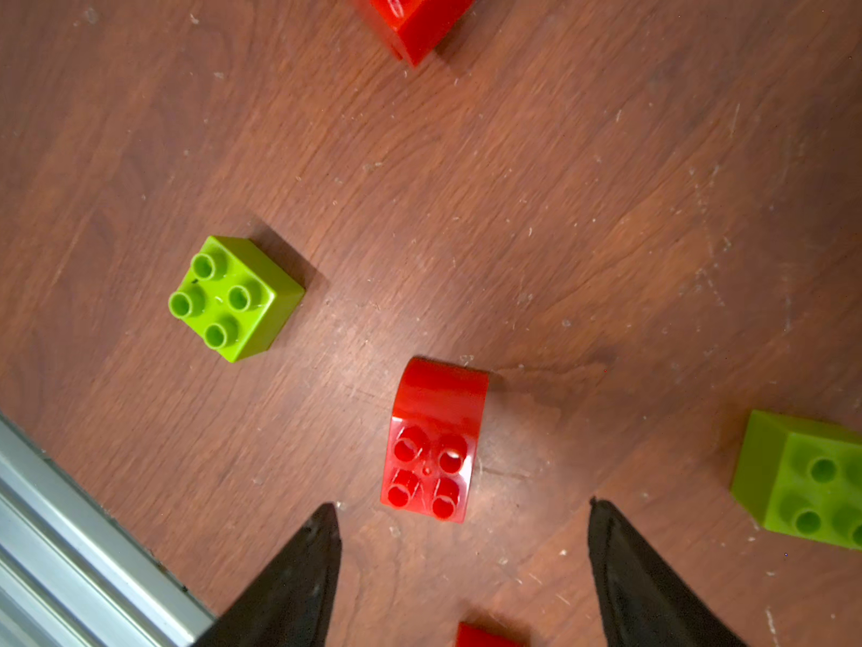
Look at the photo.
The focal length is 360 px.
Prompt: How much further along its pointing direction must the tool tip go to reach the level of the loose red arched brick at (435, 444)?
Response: 31 millimeters

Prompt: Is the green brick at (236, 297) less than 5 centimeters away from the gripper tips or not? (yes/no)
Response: no

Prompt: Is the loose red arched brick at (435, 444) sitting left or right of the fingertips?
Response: left

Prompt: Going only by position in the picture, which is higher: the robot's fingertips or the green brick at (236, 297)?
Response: the green brick at (236, 297)

